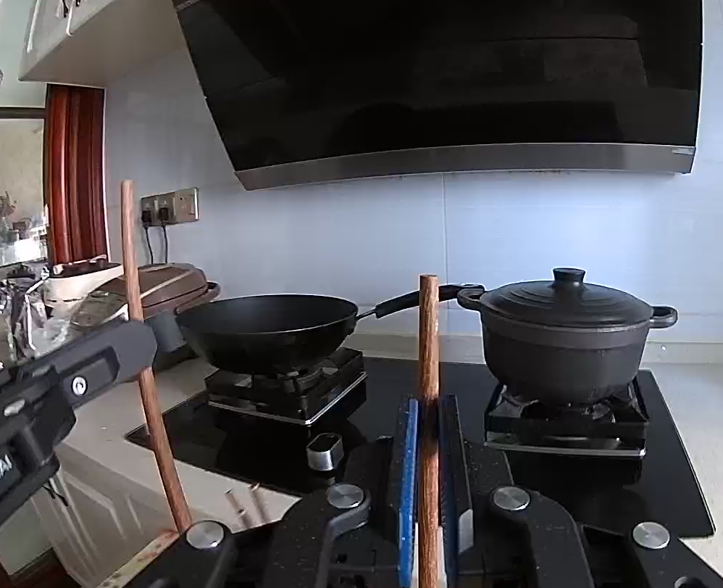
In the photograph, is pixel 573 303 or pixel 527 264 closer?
pixel 573 303

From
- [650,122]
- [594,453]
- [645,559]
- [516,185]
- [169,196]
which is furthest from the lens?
[169,196]

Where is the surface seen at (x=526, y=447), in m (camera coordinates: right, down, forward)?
(0.202, 0.193, 0.509)

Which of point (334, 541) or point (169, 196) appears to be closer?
point (334, 541)

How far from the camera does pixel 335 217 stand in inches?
38.77

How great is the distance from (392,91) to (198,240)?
2.342 feet

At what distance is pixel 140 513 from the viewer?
1.917 ft

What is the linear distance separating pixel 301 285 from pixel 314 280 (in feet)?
0.128

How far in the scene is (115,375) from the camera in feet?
0.438

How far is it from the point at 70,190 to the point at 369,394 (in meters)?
1.283

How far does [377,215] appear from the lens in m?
0.941

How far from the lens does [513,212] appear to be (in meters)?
0.820

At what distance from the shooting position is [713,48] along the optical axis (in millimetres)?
569

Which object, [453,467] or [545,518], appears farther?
[453,467]

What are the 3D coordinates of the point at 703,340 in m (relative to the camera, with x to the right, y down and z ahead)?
(0.671, 0.092, 0.693)

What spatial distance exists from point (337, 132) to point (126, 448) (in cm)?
65.0

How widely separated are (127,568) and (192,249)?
893 mm

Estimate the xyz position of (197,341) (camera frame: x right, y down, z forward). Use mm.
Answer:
(-251, 71, 646)

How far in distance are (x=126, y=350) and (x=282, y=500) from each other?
1.291 ft

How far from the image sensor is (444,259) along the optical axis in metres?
0.897

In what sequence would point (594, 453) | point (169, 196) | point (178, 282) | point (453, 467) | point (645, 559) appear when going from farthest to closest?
1. point (169, 196)
2. point (178, 282)
3. point (594, 453)
4. point (453, 467)
5. point (645, 559)

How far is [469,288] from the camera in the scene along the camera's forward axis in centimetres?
65.8

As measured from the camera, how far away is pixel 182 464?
1.823ft
